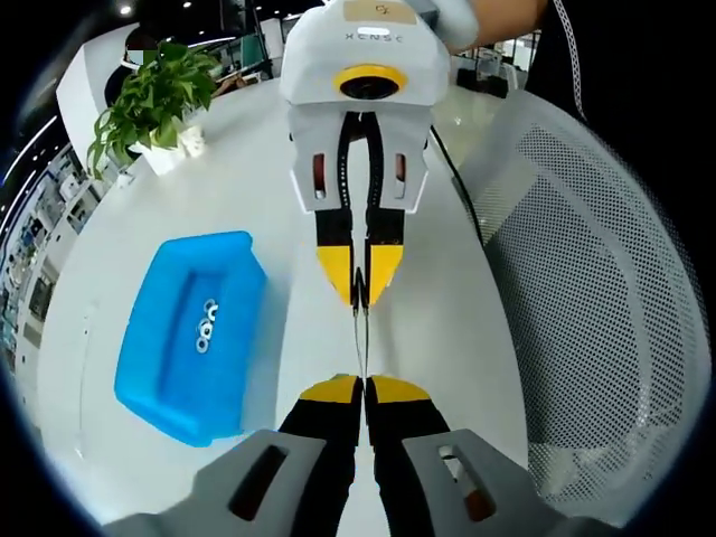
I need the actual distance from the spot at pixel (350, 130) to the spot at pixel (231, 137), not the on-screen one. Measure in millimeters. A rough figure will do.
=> 524 mm
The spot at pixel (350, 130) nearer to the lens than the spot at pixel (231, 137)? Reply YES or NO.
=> YES
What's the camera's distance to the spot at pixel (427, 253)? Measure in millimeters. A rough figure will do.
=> 218 mm
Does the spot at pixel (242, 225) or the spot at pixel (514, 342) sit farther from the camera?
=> The spot at pixel (242, 225)
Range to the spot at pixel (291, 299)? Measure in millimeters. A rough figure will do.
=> 198 mm
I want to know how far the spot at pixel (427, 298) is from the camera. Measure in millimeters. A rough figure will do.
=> 192 mm
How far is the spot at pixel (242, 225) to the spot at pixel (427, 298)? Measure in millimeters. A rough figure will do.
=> 225 mm
